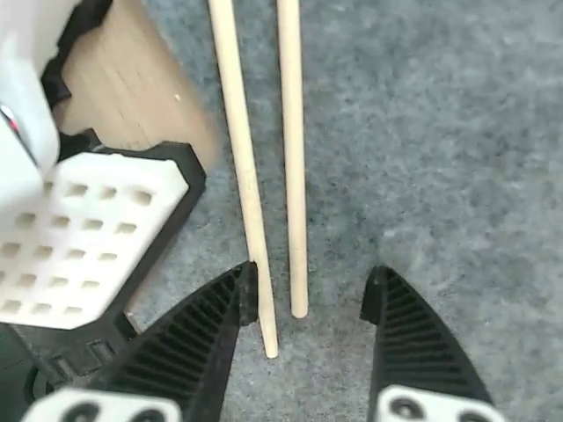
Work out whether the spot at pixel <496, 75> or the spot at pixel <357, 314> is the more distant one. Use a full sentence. Looking at the spot at pixel <496, 75> and the spot at pixel <357, 314>, the one further back is the spot at pixel <357, 314>.
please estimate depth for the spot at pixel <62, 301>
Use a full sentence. The range from the camera to the spot at pixel <62, 301> is 0.117 m.
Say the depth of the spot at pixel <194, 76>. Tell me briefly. The spot at pixel <194, 76> sits 0.112 m from the camera.
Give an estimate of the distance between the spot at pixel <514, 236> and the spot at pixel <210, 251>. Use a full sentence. The Euclidean distance from the spot at pixel <514, 236> to the spot at pixel <210, 251> measures 0.097 m.
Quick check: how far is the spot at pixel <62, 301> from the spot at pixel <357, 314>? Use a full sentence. The straight-line distance between the spot at pixel <62, 301> and the spot at pixel <357, 314> is 0.093 m.
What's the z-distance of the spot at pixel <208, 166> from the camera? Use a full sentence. From the lens, the spot at pixel <208, 166> is about 0.121 m away.
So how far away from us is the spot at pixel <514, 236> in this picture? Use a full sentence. The spot at pixel <514, 236> appears at a camera distance of 0.126 m.
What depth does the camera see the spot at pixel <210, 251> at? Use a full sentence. In camera coordinates, the spot at pixel <210, 251> has a depth of 0.130 m.
